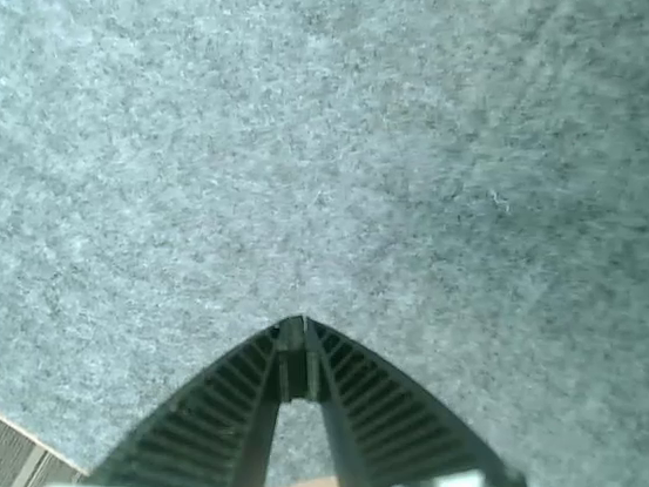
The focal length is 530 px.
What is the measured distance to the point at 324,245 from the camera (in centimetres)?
19.1

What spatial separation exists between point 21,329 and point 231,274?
87 mm

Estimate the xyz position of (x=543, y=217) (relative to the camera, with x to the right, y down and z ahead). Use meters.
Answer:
(0.075, -0.009, 0.180)

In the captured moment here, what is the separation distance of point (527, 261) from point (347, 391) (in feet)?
0.345

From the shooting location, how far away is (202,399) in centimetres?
10.1

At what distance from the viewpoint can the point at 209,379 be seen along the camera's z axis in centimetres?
10.7

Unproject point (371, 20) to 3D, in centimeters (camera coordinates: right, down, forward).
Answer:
(1.5, -7.3, 17.5)

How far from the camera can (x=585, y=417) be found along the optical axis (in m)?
0.190

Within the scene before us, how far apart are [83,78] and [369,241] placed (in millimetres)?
117

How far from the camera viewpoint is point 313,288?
0.640 feet

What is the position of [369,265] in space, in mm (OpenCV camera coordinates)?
(16, 8, 191)

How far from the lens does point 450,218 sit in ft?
0.603

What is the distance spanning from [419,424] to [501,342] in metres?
0.106

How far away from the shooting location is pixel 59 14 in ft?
0.614

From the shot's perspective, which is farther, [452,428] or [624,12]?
[624,12]

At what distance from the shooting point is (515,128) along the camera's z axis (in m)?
0.176

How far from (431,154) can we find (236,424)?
0.118m

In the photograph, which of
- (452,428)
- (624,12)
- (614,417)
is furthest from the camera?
(614,417)

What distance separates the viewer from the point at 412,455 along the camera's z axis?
0.085 m

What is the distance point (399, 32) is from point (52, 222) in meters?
0.144

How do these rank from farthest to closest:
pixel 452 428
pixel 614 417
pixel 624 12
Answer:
pixel 614 417
pixel 624 12
pixel 452 428

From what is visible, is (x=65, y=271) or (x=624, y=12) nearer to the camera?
(x=624, y=12)
